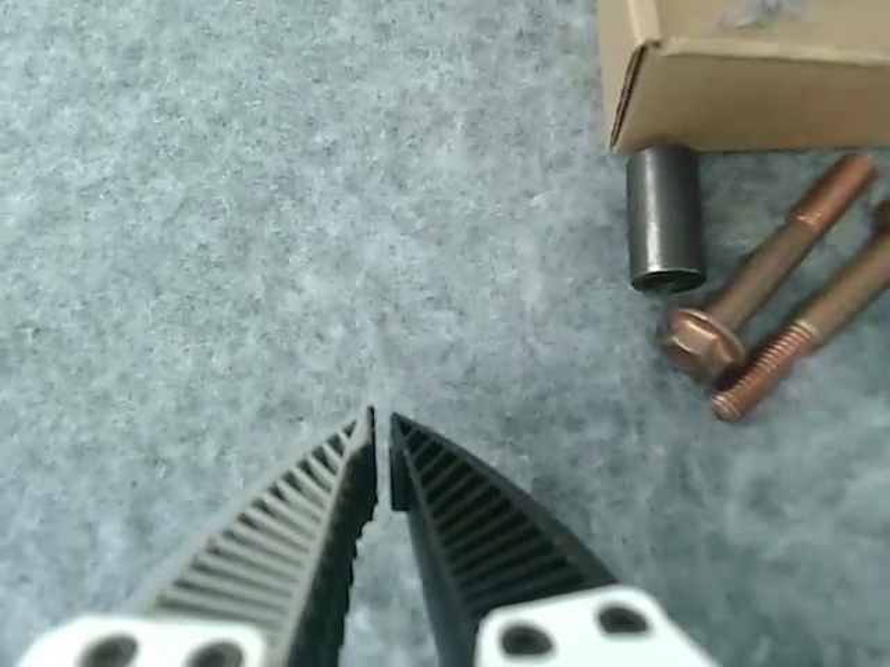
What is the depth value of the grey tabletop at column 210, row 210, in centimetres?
18.0cm from the camera.
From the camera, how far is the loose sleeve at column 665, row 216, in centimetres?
I'd estimate 15.2cm.
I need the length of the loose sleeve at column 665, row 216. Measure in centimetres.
Roughly 3.6cm at its longest.
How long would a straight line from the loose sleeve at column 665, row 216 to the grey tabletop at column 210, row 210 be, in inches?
Somewhere around 4.9in.
